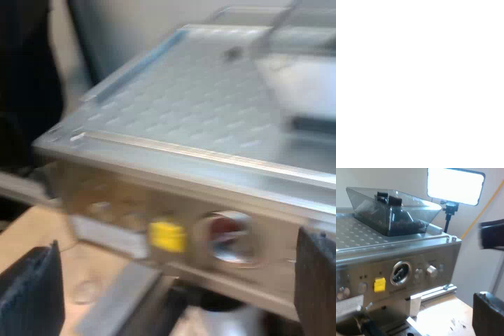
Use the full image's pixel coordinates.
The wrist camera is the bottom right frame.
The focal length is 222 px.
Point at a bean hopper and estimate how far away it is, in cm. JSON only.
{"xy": [393, 210], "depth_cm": 39.5}
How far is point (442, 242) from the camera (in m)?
0.419
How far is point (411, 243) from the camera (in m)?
0.384
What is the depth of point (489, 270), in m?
1.304
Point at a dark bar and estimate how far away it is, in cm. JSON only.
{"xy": [374, 333], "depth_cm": 35.1}
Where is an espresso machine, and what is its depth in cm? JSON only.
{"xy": [385, 278], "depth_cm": 34.9}
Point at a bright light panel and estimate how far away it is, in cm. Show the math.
Pixel: (455, 184)
Endpoints: (427, 179), (481, 189)
Apparent size = sqrt((481 - 427)**2 + (189 - 179)**2) = 55 px
Physical size ~ 25.9 cm
Depth = focal length * physical size / apparent size = 222 * 25.9 / 55 = 104.5 cm
